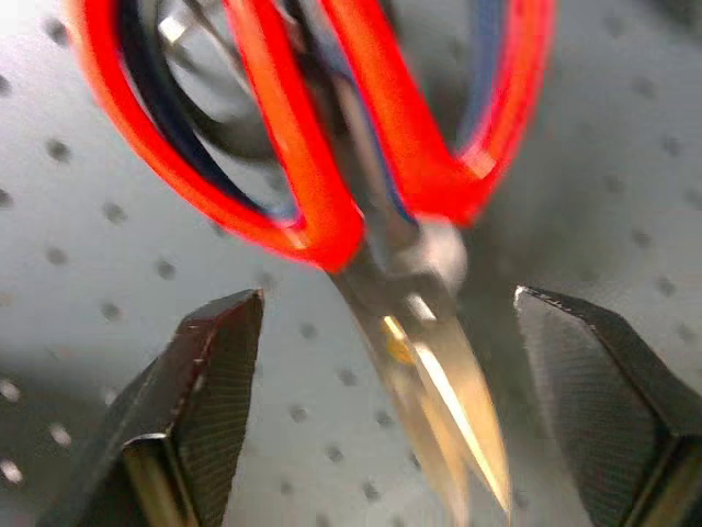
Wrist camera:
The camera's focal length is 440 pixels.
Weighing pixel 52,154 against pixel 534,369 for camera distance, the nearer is pixel 534,369.
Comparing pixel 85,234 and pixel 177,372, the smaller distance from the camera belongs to pixel 177,372.
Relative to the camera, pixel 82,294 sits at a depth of 16.8 centimeters.
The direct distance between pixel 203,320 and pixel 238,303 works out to 1.1 centimeters.
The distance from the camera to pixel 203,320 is 7.8 centimeters.
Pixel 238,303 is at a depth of 8.7 centimeters.
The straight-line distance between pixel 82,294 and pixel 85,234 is 2.4 centimeters.
